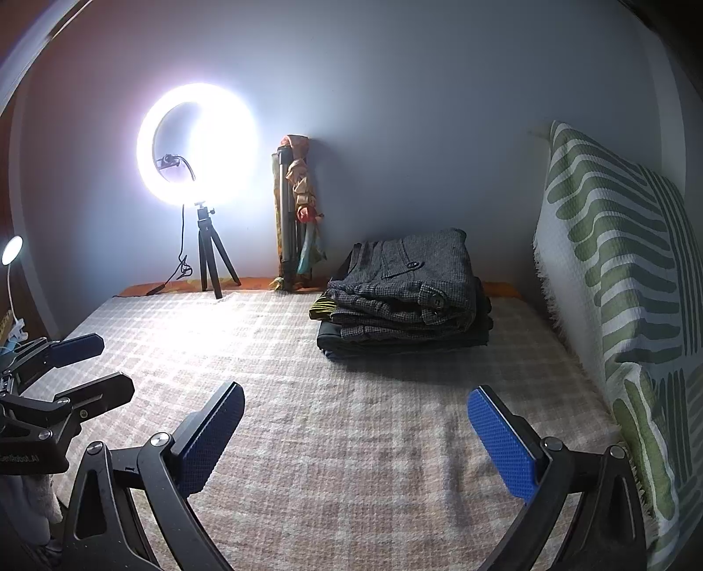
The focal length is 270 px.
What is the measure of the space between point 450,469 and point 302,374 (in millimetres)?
219

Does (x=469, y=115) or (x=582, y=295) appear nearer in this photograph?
(x=582, y=295)

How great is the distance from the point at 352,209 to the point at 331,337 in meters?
0.301

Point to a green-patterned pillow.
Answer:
[615,281]

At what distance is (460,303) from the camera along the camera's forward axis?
277mm

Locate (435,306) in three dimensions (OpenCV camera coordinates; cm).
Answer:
(9.0, 0.3, 28.6)

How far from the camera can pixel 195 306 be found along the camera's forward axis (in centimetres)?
50.9

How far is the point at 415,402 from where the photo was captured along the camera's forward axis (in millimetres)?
300

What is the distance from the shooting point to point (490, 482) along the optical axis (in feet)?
0.643

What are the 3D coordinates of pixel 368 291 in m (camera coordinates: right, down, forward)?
(0.020, -0.016, 0.336)

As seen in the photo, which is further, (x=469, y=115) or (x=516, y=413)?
(x=469, y=115)

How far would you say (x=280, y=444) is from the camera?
9.97 inches

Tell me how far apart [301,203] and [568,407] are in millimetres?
547

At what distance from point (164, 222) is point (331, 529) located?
2.336ft

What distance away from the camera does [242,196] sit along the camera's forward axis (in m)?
0.525

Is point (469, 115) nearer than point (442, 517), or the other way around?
point (442, 517)

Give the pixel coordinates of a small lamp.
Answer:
(11,250)

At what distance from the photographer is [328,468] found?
0.754 feet

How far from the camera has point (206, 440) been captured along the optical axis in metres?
0.071
